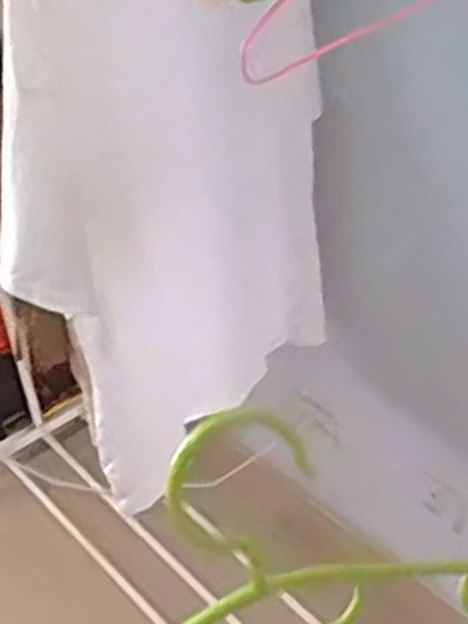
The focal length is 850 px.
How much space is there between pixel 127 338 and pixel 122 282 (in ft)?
0.224

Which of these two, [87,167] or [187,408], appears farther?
[187,408]

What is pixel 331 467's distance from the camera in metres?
1.493

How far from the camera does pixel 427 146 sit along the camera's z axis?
3.422 ft

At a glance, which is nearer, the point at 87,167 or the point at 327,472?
the point at 87,167

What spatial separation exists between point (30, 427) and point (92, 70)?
1.275m

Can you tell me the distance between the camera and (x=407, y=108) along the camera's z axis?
101.2 centimetres

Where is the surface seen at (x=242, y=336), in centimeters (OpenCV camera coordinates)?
(1.2, 3.3, 117.5)

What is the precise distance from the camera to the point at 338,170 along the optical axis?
115.9cm

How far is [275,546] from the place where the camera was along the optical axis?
167.1cm

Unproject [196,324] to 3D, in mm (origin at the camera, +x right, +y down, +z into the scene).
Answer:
(-46, 15, 1076)

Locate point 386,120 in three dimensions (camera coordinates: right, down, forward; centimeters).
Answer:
(19.3, -24.2, 105.1)

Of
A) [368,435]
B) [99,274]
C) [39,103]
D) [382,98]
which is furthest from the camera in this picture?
[368,435]

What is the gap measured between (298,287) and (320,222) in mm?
102

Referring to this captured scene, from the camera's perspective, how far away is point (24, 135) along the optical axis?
73.0cm

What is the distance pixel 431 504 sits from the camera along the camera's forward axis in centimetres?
141.5

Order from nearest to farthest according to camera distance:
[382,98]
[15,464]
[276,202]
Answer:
[382,98] < [276,202] < [15,464]

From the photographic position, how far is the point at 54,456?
6.004 ft

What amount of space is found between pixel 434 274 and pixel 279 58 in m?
0.374

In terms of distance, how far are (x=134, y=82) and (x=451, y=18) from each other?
342 millimetres

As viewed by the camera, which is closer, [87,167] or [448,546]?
[87,167]

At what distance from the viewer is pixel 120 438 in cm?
101.0

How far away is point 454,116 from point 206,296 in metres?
0.374
